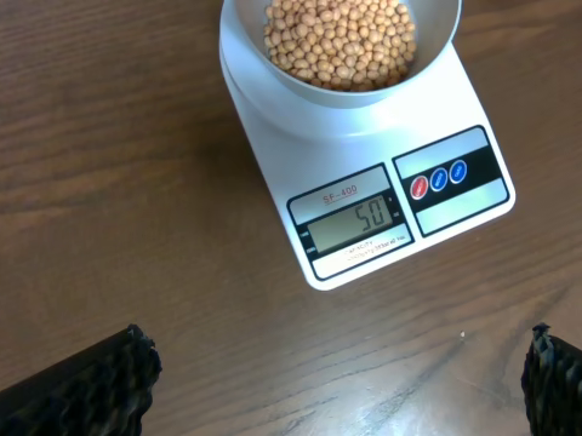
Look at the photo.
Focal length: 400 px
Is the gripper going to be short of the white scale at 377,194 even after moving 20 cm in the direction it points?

no

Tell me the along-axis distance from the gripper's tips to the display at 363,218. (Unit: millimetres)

155 mm

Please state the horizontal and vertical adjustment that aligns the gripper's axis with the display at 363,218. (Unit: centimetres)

1.2 cm to the right, 3.8 cm down

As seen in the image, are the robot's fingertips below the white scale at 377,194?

yes

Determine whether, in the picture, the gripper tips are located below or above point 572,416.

above

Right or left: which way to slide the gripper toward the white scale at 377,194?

right

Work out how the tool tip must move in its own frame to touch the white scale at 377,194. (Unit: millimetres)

22 mm to the right, 25 mm down, 163 mm forward

